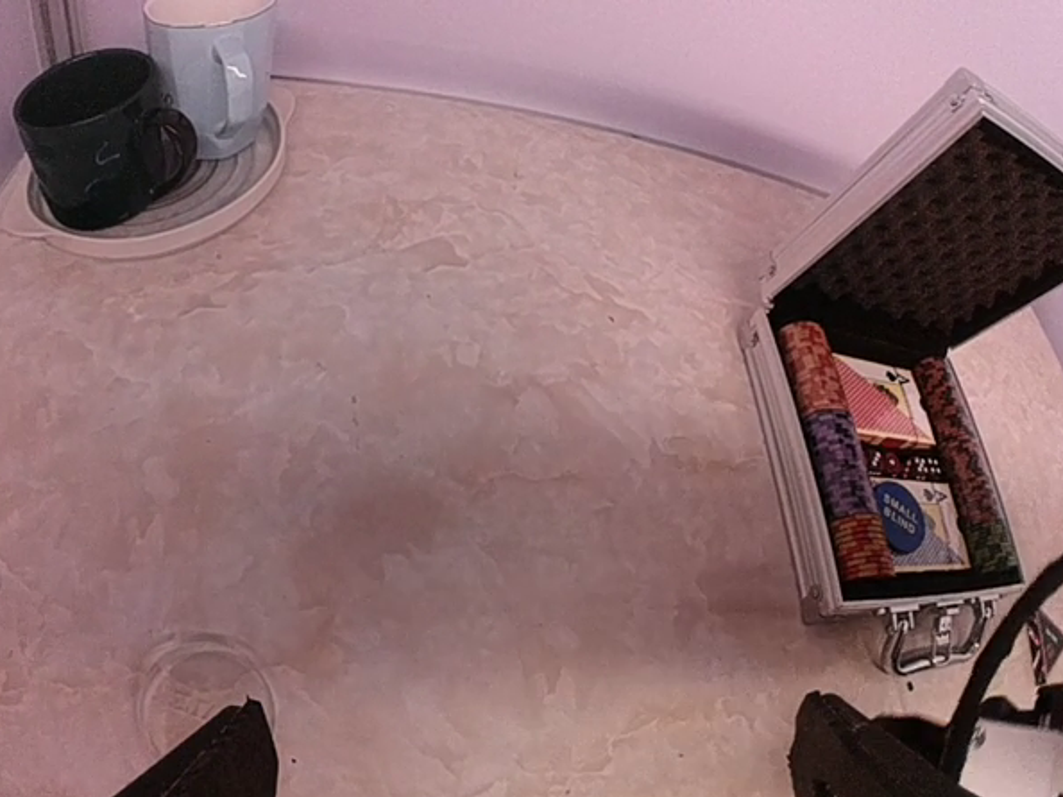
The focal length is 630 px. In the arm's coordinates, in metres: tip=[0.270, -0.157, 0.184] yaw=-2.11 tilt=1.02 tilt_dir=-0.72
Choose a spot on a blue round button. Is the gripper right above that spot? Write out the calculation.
Blue round button: at (904, 520)
Where the gripper would land: (412, 762)
Gap right in the picture ≈ 0.290 m
Gap up in the picture ≈ 0.123 m
Picture right, in the arm's axes = (cos(yaw), sin(yaw)) = (cos(-2.11), sin(-2.11)) = (-0.513, -0.858)
Picture up, in the arm's axes = (-sin(yaw), cos(yaw)) = (0.858, -0.513)
Move = gap right * picture right + gap up * picture up = 0.290 * (-0.513, -0.858) + 0.123 * (0.858, -0.513) = (-0.043, -0.312) m
Goal = tip + move = (0.270, -0.157) + (-0.043, -0.312) = (0.227, -0.469) m
Distance to move = sqrt((-0.043)^2 + (-0.312)^2) = 0.315 m
Lined up (within 0.02 m)? 0.315 >= 0.02, so no
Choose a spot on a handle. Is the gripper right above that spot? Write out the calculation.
Handle: at (231, 54)
Where the gripper would land: (412, 762)
Gap right in the picture ≈ -0.145 m
Gap up in the picture ≈ 0.320 m
Picture right, in the arm's axes = (cos(yaw), sin(yaw)) = (cos(-2.11), sin(-2.11)) = (-0.513, -0.858)
Picture up, in the arm's axes = (-sin(yaw), cos(yaw)) = (0.858, -0.513)
Move = gap right * picture right + gap up * picture up = -0.145 * (-0.513, -0.858) + 0.320 * (0.858, -0.513) = (0.349, -0.040) m
Goal = tip + move = (0.270, -0.157) + (0.349, -0.040) = (0.619, -0.197) m
Distance to move = sqrt(0.349^2 + (-0.040)^2) = 0.351 m
Lined up (within 0.02 m)? 0.351 >= 0.02, so no
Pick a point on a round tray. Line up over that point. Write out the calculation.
Round tray: at (224, 188)
Where the gripper would land: (412, 762)
Gap right in the picture ≈ -0.151 m
Gap up in the picture ≈ 0.315 m
Picture right, in the arm's axes = (cos(yaw), sin(yaw)) = (cos(-2.11), sin(-2.11)) = (-0.513, -0.858)
Picture up, in the arm's axes = (-sin(yaw), cos(yaw)) = (0.858, -0.513)
Move = gap right * picture right + gap up * picture up = -0.151 * (-0.513, -0.858) + 0.315 * (0.858, -0.513) = (0.348, -0.032) m
Goal = tip + move = (0.270, -0.157) + (0.348, -0.032) = (0.618, -0.189) m
Distance to move = sqrt(0.348^2 + (-0.032)^2) = 0.349 m
Lined up before the move (within 0.02 m)? 0.349 >= 0.02, so no
